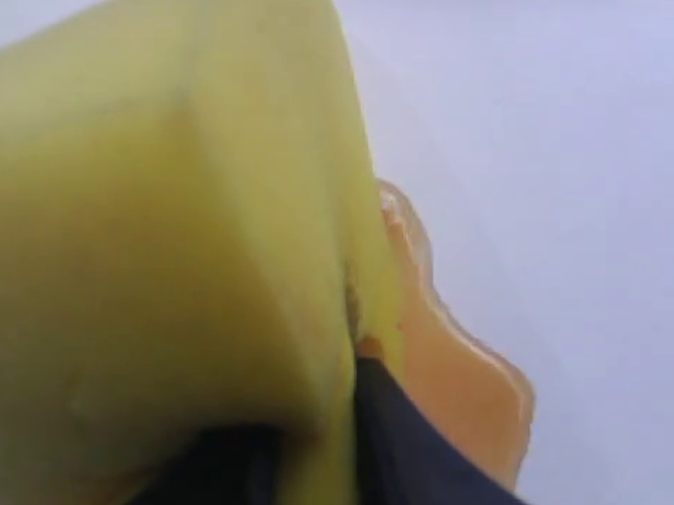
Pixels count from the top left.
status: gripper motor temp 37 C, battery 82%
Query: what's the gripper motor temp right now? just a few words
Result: 37 C
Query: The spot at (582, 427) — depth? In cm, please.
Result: Roughly 13cm.
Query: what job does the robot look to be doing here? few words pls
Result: wiping up a spill
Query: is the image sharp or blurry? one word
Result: blurry
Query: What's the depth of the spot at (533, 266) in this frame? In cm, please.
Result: Depth: 14cm.
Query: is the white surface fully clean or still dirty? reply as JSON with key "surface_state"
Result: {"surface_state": "still dirty"}
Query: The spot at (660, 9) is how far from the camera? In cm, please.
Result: Looks like 14cm.
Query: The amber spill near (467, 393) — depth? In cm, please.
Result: 13cm or so.
